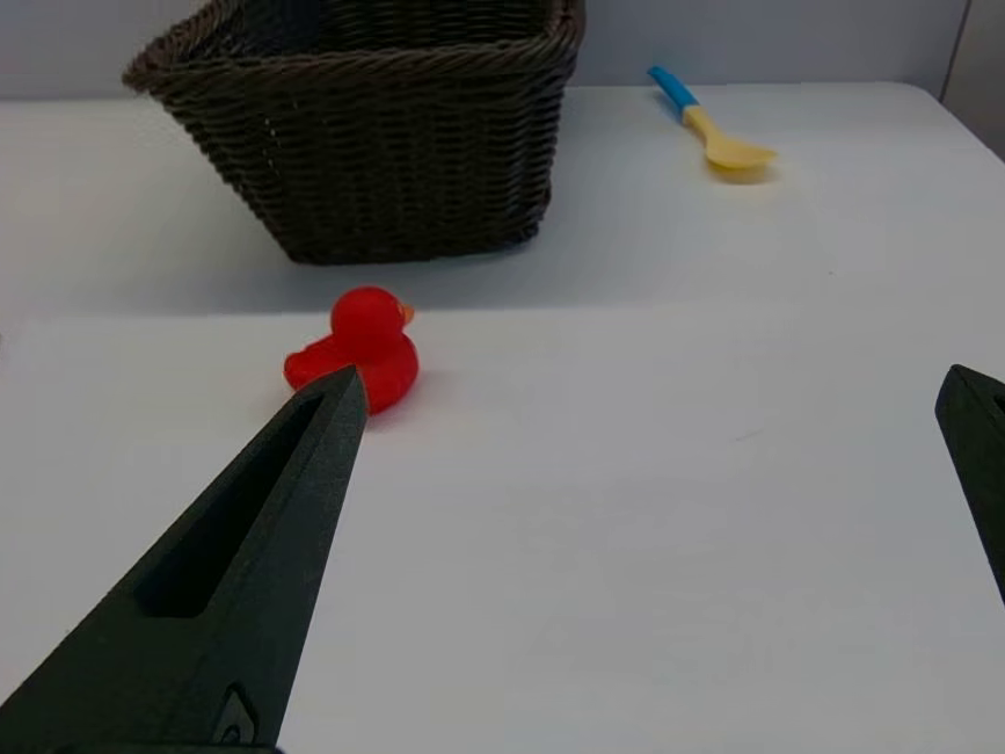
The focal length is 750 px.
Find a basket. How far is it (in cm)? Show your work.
Pixel: (370, 140)
Edge pixels: (186, 132), (558, 132)
Span in pixels = 558 - 186 = 372 px
Physical span ~ 16.2 cm
Depth = focal length * physical span / span in pixels = 750 * 16.2 / 372 = 32.7 cm
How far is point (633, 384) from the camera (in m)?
0.297
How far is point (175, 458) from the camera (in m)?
0.267
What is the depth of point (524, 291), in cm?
35.4
